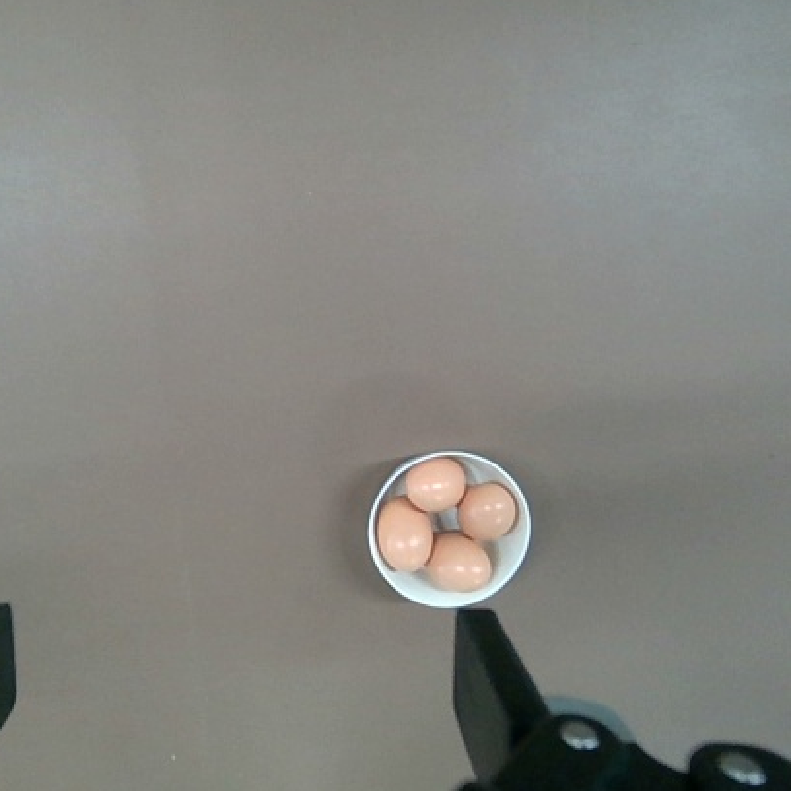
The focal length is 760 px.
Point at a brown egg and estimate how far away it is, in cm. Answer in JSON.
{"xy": [461, 566], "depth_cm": 53.3}
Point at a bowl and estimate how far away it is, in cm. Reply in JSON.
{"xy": [508, 550], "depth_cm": 54.7}
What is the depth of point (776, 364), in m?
0.578
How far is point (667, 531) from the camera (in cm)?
59.3
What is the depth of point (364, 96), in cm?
55.2
